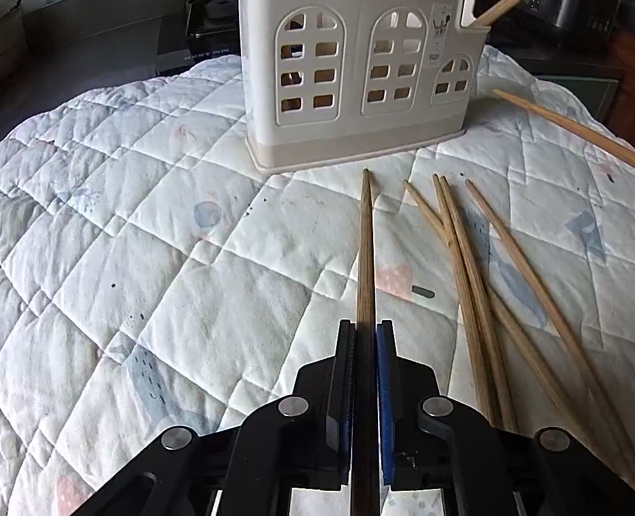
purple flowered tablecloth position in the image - No purple flowered tablecloth in this image
can see the quilted counter - Yes
Distance (the surface at (276, 422), the surface at (474, 321)) - 140 mm
distance from camera to the white holder at (359, 66) - 231 mm
